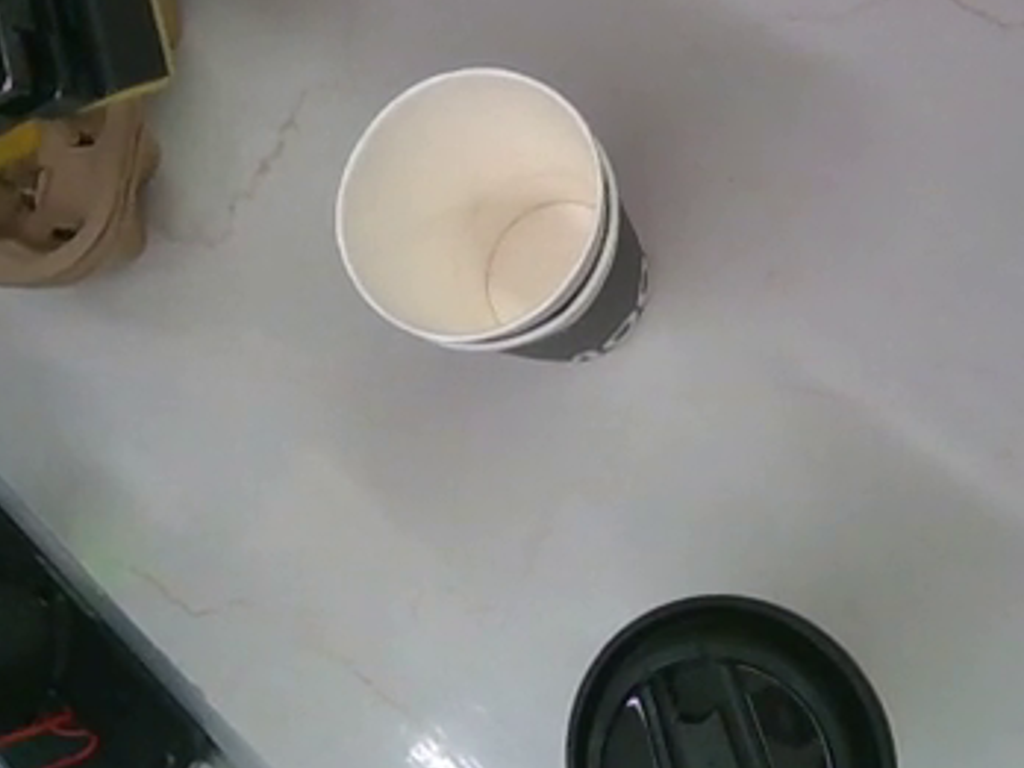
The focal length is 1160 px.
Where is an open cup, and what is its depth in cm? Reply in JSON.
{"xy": [469, 213], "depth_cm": 43.9}
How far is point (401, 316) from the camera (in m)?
0.36
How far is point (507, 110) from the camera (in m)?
0.38
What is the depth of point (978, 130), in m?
0.44
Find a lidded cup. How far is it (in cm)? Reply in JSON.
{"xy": [734, 766], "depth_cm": 29.8}
